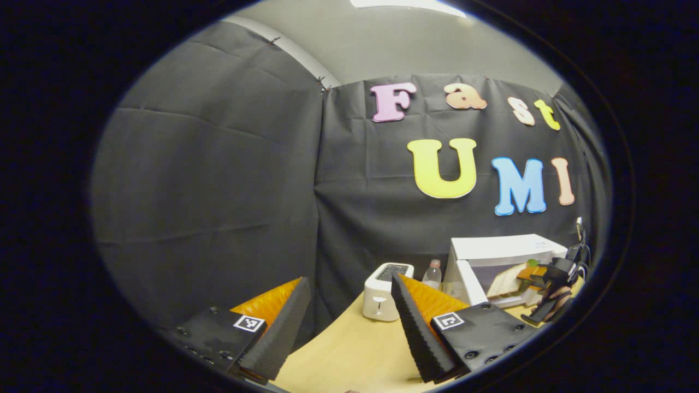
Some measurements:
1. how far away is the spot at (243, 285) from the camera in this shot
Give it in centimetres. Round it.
Roughly 48 cm.
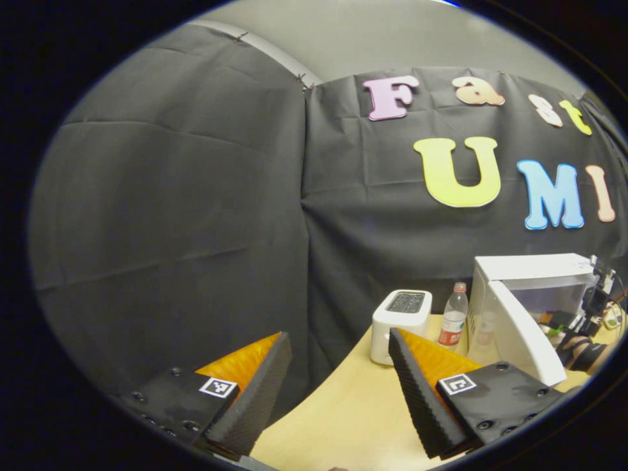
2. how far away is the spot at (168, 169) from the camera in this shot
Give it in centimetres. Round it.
Roughly 44 cm.
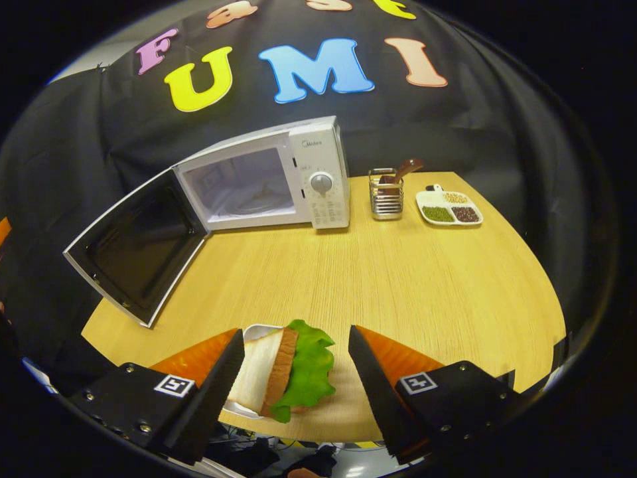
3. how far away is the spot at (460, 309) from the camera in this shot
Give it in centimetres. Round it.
Roughly 26 cm.
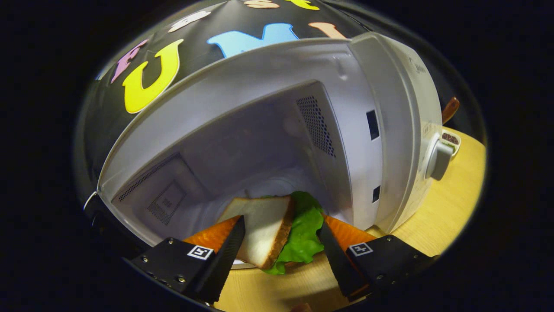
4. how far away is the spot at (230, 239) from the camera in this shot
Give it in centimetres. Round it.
Roughly 9 cm.
